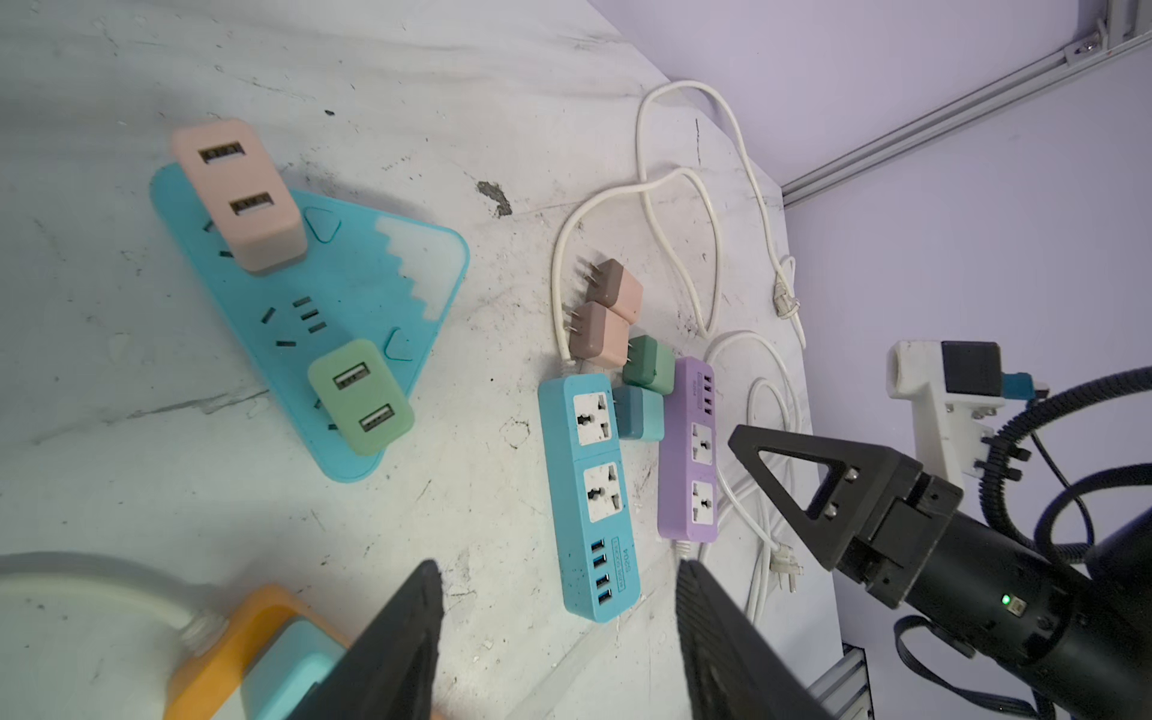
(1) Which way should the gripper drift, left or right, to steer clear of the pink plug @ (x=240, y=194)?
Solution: Right.
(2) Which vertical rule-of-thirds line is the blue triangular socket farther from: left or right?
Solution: Right.
